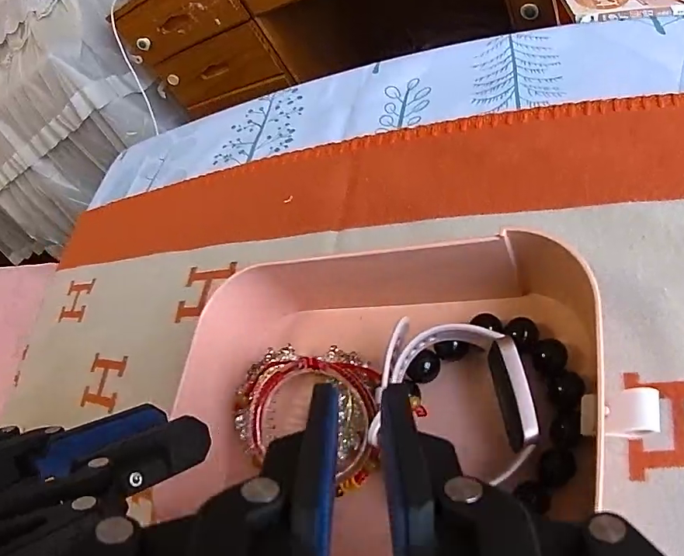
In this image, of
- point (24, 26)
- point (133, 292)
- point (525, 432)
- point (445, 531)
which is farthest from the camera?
point (24, 26)

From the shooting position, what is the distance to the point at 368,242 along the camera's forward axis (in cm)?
26.2

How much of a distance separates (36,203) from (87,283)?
142.0 cm

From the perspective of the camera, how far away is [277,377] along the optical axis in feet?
0.721

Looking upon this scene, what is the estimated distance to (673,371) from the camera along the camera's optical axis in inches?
6.07

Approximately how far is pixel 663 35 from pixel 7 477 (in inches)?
17.35

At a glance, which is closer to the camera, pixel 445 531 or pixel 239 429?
pixel 445 531

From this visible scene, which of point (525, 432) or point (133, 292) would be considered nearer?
point (525, 432)

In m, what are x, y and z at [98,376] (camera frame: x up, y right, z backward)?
(-0.073, -0.182, -0.316)

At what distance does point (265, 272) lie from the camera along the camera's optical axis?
0.741 ft

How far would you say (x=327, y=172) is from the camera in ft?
1.015

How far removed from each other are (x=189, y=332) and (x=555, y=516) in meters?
0.234

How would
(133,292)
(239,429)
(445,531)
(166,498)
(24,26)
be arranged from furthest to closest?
1. (24,26)
2. (133,292)
3. (239,429)
4. (166,498)
5. (445,531)

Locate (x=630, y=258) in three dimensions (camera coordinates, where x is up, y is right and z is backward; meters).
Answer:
(0.008, 0.130, -0.186)

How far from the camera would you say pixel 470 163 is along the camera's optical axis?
258 millimetres

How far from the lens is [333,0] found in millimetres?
896

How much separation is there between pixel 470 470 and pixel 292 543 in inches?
4.93

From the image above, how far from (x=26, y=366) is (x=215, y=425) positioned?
11.38 inches

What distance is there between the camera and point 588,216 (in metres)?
0.207

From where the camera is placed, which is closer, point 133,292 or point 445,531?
point 445,531

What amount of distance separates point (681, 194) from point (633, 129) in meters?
0.052

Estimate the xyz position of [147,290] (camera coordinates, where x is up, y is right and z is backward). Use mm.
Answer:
(-10, -147, -338)

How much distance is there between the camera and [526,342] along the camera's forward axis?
17.9 cm
